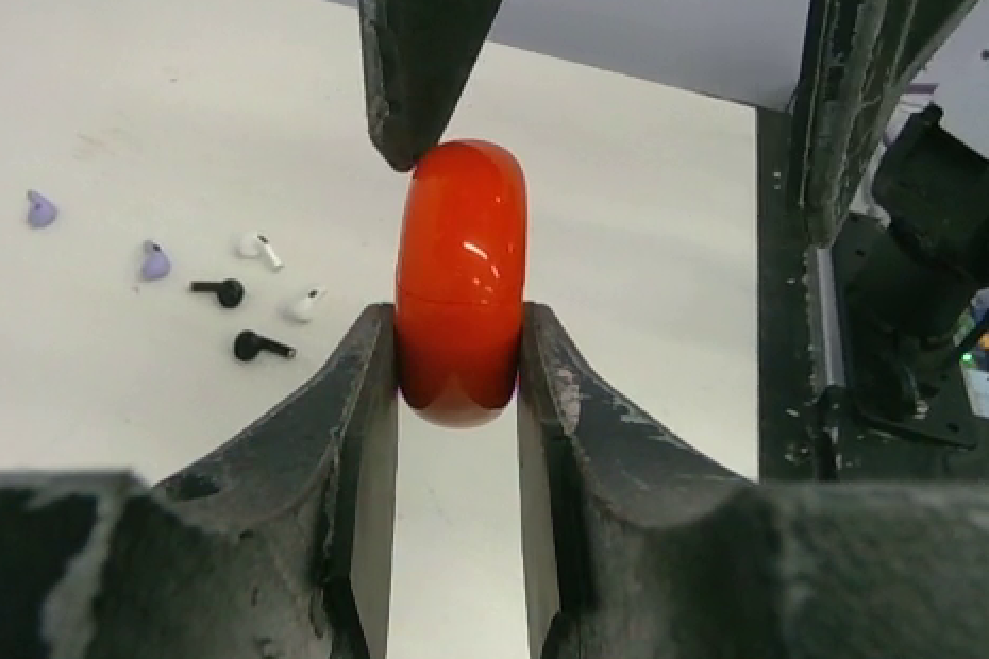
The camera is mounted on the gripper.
Query: Find the true width of the glossy orange-red round plastic disc. Reply in plain English.
Result: 1.9 cm or so.
Query: wondering how long the glossy orange-red round plastic disc is
Reply in plain English.
Result: 4.7 cm, roughly.
Query: For this image, determine the depth of the glossy orange-red round plastic disc. Reply in plain English.
Result: The glossy orange-red round plastic disc sits about 12.7 cm away.
